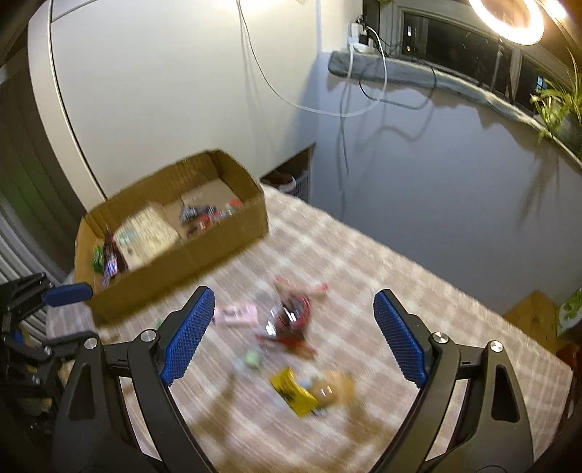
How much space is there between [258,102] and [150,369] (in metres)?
0.532

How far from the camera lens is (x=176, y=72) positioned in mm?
274

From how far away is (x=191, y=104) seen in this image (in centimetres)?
33.5

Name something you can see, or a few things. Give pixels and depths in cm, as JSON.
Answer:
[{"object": "cardboard box", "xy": [189, 262], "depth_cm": 22.6}, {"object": "red packet", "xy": [291, 312], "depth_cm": 18.2}, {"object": "yellow packet", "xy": [294, 392], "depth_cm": 14.9}, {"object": "pink bar", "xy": [236, 312], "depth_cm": 21.4}]

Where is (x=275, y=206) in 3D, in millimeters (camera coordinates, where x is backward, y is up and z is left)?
(-320, 35, 23)

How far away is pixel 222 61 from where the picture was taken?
0.326 m

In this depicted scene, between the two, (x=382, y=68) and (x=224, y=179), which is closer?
(x=224, y=179)

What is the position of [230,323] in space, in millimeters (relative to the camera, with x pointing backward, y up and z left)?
(-206, -93, 62)

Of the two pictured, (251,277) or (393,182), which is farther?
(393,182)

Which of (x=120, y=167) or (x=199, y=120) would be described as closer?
(x=120, y=167)

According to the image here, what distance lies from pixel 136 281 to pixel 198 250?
0.254 ft

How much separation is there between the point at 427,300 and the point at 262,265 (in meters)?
0.196

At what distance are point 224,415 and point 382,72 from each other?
70.1 centimetres

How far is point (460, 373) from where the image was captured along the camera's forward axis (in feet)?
0.168

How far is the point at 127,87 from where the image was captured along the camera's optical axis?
22.0 centimetres

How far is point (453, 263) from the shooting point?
24.37 inches

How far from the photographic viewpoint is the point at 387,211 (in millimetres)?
707

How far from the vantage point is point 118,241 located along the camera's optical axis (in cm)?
23.5
